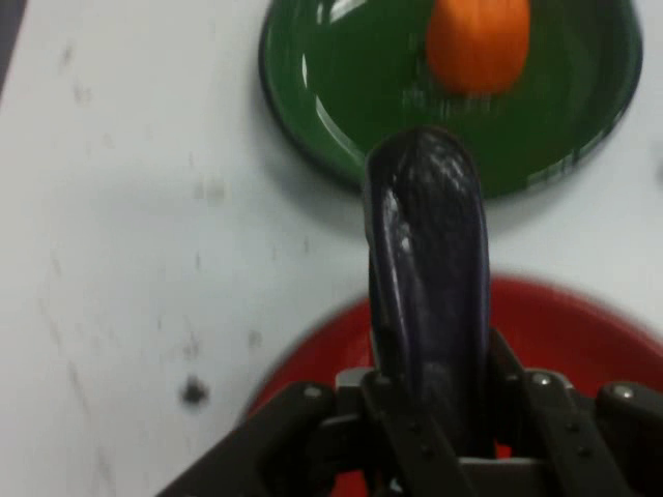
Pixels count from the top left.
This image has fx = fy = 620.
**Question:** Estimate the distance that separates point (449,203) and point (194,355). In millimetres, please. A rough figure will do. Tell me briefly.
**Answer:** Straight line: 219 millimeters.

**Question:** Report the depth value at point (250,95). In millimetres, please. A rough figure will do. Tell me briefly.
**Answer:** About 406 millimeters from the camera.

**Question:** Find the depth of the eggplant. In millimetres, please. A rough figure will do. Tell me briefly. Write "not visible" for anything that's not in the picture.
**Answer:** Depth: 158 millimeters.

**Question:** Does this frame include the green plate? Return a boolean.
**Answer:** True

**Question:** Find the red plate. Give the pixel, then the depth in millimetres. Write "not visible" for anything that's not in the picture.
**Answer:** (580,331), 301 millimeters

